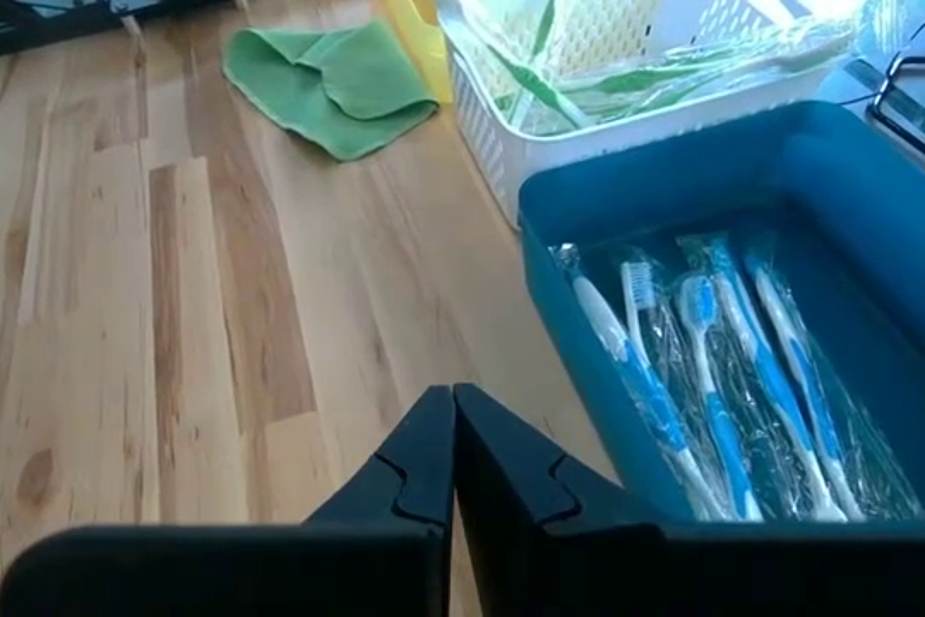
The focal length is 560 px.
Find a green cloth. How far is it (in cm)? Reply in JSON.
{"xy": [333, 83], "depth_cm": 43.5}
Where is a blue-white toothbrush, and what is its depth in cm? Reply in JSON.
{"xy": [735, 300], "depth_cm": 29.9}
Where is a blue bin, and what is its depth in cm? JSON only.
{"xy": [790, 170], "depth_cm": 31.9}
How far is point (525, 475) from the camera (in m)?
0.068
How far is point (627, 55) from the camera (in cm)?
40.7
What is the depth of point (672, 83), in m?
0.302
